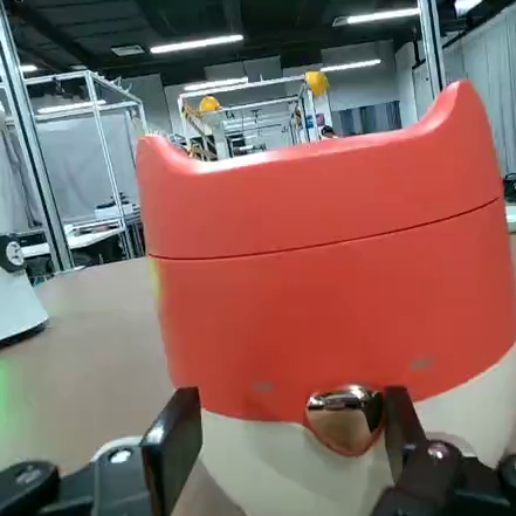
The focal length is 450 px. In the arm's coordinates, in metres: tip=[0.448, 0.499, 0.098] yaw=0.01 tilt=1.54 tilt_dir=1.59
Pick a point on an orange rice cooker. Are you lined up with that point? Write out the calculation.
Orange rice cooker: pixel (343, 323)
Spot straight below the gripper: (294, 401)
Error right in the picture: about 0.021 m
Error up in the picture: about 0.001 m
Picture right, in the arm's axes = (cos(yaw), sin(yaw)) = (cos(0.01), sin(0.01)) = (1.000, 0.010)
Picture up, in the arm's axes = (-sin(yaw), cos(yaw)) = (-0.010, 1.000)
Move = error right * picture right + error up * picture up = 0.021 * (1.000, 0.010) + 0.001 * (-0.010, 1.000) = (0.021, 0.001) m
Goal = tip + move = (0.448, 0.499) + (0.021, 0.001) = (0.469, 0.500) m
Length of the move = sqrt(0.021^2 + 0.001^2) = 0.021 m
Lined up (within 0.02 m)? 0.021 >= 0.02, so no
